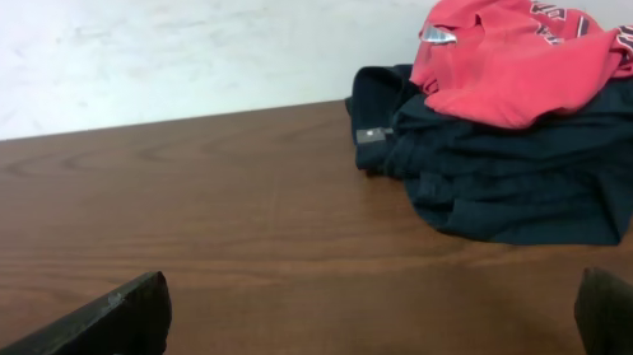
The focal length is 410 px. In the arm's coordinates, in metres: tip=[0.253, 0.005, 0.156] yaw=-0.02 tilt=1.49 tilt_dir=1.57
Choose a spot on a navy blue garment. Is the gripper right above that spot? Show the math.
Navy blue garment: at (544, 185)
Going straight down, the gripper lands: below the picture
Gap right in the picture ≈ 0.124 m
Gap up in the picture ≈ 0.221 m
Picture right, in the arm's axes = (cos(yaw), sin(yaw)) = (cos(-0.02), sin(-0.02)) = (1.000, -0.020)
Picture up, in the arm's axes = (-sin(yaw), cos(yaw)) = (0.020, 1.000)
Move = gap right × picture right + gap up × picture up = 0.124 × (1.000, -0.020) + 0.221 × (0.020, 1.000) = (0.128, 0.219) m
New position = tip + move = (0.253, 0.005) + (0.128, 0.219) = (0.381, 0.224) m
Distance to move = √(0.128² + 0.219²) = 0.254 m
Lined up (within 0.02 m)? 0.254 ≥ 0.02, so no
